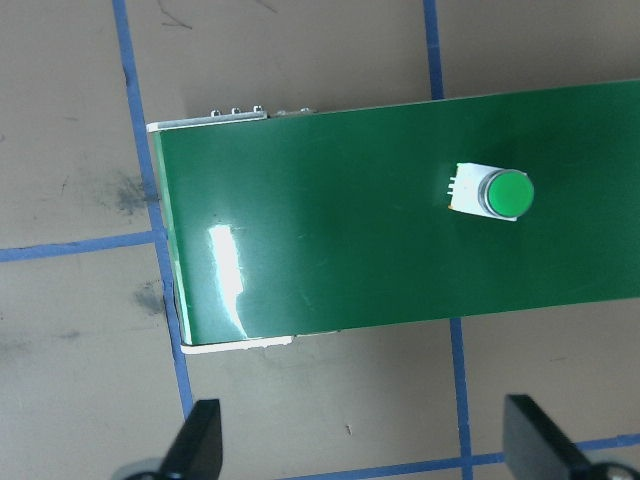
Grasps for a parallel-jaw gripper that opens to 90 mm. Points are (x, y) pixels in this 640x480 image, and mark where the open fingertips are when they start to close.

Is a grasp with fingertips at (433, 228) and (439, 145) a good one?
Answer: No

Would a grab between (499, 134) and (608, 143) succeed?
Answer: No

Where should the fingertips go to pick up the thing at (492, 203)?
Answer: [[481, 231], [491, 149]]

